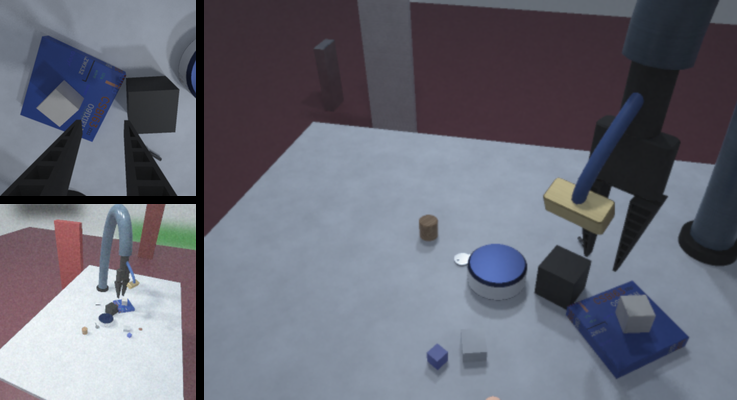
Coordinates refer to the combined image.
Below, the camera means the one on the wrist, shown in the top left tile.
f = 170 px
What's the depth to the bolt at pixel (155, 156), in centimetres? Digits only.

25.8

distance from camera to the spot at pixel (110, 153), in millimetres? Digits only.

273

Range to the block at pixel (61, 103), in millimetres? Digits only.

184

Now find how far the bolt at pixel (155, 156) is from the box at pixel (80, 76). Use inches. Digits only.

6.8

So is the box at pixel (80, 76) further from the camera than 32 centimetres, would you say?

no

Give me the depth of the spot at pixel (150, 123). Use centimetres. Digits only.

18.3

